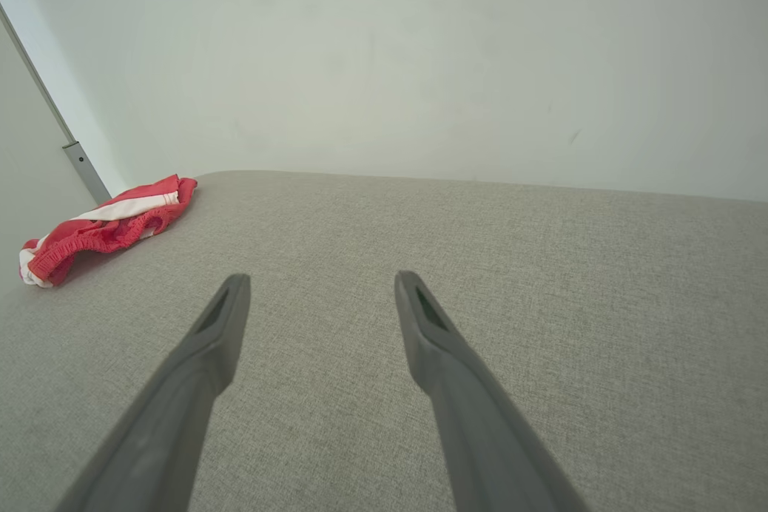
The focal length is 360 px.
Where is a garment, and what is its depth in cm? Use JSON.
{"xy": [106, 226], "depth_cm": 39.9}
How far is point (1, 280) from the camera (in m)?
0.87
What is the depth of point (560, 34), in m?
0.40
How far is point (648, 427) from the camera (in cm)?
15.2
